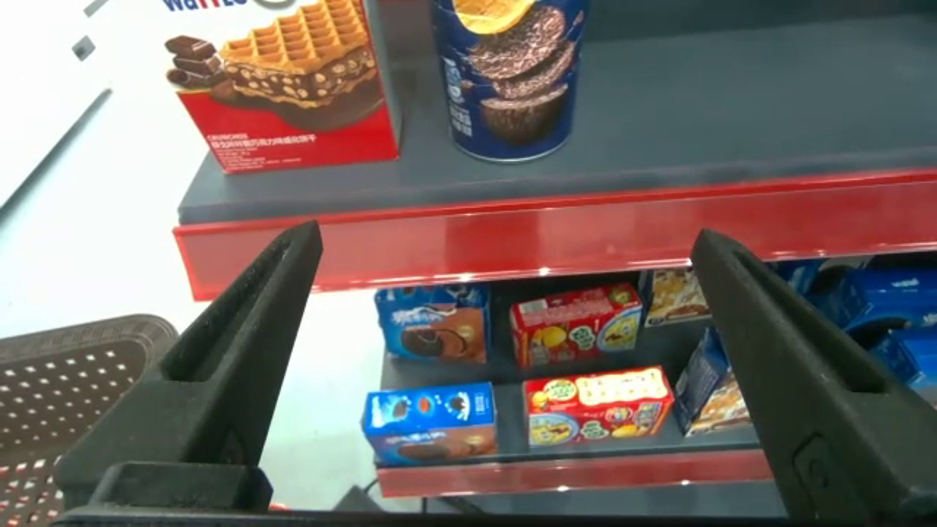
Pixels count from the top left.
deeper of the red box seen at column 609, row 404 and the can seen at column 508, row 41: the red box
